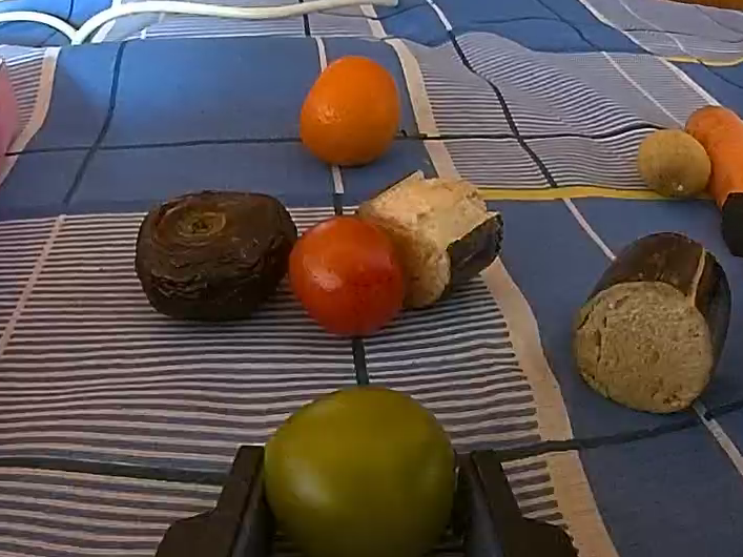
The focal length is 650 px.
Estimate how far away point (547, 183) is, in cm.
22.2
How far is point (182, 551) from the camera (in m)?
0.085
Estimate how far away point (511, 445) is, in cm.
13.0
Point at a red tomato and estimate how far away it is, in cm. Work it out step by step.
Position in the image: (343, 266)
Edge pixels: (316, 225), (380, 327)
Apparent size = sqrt((380 - 316)^2 + (327 - 225)^2) = 120 px
Physical size ≈ 2.8 cm
Depth = focal length * physical size / apparent size = 650 * 2.8 / 120 = 15.2 cm
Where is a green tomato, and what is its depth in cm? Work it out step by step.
Position in the image: (359, 470)
Edge pixels: (280, 523), (448, 439)
Apparent size = sqrt((448 - 280)^2 + (523 - 439)^2) = 188 px
Physical size ≈ 3.1 cm
Depth = focal length * physical size / apparent size = 650 * 3.1 / 188 = 10.7 cm
